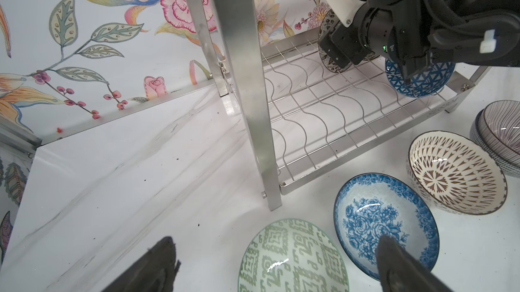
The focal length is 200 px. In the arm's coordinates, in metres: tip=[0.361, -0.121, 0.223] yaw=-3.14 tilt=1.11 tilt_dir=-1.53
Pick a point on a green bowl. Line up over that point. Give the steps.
Green bowl: at (293, 270)
Where the gripper would land: (286, 279)
Error right in the image ≈ 0.010 m
Error up in the image ≈ 0.009 m
Image right, in the arm's axes = (cos(yaw), sin(yaw)) = (cos(-3.14), sin(-3.14)) = (-1.000, -0.002)
Image up, in the arm's axes = (-sin(yaw), cos(yaw)) = (0.002, -1.000)
Move = error right * image right + error up * image up = 0.010 * (-1.000, -0.002) + 0.009 * (0.002, -1.000) = (-0.010, -0.009) m
Target = tip + move = (0.361, -0.121) + (-0.010, -0.009) = (0.351, -0.130) m
Length of the move = sqrt((-0.010)^2 + (-0.009)^2) = 0.013 m
Lined up to begin with (within 0.02 m)? 0.013 < 0.02, so yes
